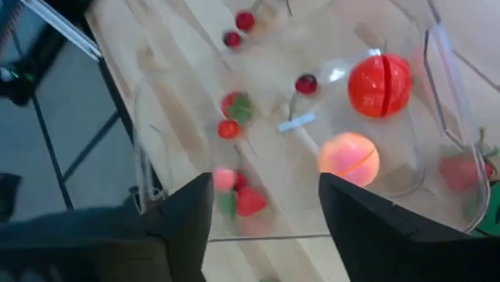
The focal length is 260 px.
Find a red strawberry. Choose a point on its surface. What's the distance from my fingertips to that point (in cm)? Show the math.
Where the fingertips would meet: at (273, 183), depth ≈ 10.9 cm
Red strawberry: at (252, 203), depth ≈ 27.8 cm
Ahead = object depth - fingertip depth = 27.8 - 10.9 = 16.9 cm
Right of the fingertips ≈ -0.6 cm
Down from the fingertips ≈ 5.0 cm
Total distance = √(ahead² + right² + down²) = √(16.9² + (-0.6)² + 5.0²) = 17.6 cm
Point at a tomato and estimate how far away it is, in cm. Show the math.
Position in the image: (380, 83)
Opposite edges: (375, 56), (385, 116)
Size in pixels = √((385 - 375)² + (116 - 56)²) = 61 px
Actual size ≈ 5.0 cm
Distance = focal length × actual size / size in pixels = 260 × 5.0 / 61 = 21.3 cm
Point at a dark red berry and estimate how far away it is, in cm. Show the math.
Position in the image: (306, 82)
Opposite edges: (295, 84), (317, 84)
Size in pixels = 317 - 295 = 22 px
Actual size ≈ 2.2 cm
Distance = focal length × actual size / size in pixels = 260 × 2.2 / 22 = 26.0 cm
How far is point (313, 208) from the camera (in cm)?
27.1
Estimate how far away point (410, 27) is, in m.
0.241
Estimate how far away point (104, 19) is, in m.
0.481
